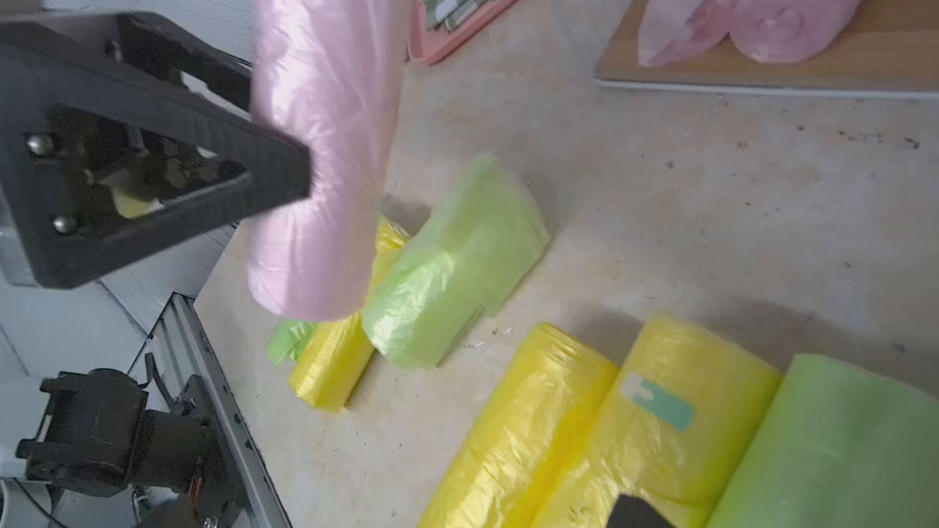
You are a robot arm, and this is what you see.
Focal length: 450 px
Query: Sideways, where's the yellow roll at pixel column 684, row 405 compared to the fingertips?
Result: 102 mm right
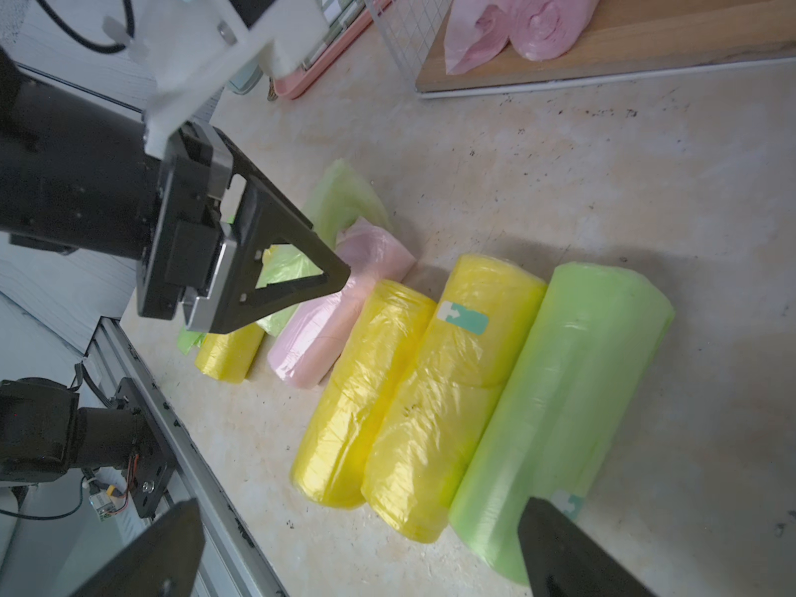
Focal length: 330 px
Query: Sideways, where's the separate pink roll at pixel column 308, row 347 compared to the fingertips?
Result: 41 mm left
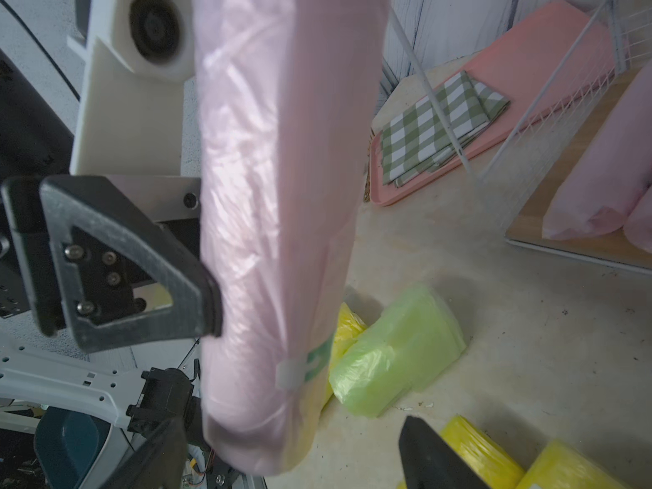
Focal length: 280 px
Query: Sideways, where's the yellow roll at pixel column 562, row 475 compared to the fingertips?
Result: 142 mm right
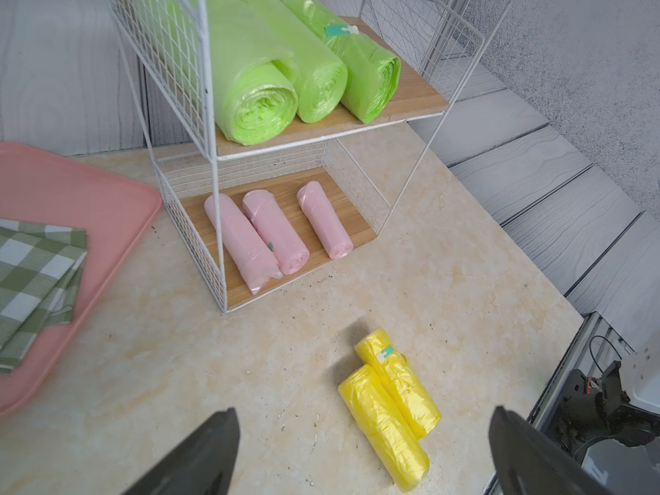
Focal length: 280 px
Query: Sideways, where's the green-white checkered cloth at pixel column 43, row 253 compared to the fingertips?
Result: 363 mm left
